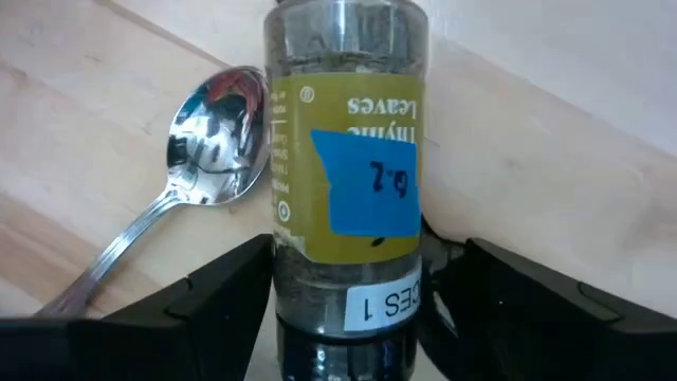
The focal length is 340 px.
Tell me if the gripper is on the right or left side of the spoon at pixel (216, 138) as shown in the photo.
right
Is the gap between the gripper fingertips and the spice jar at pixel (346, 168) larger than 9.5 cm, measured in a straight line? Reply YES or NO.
NO
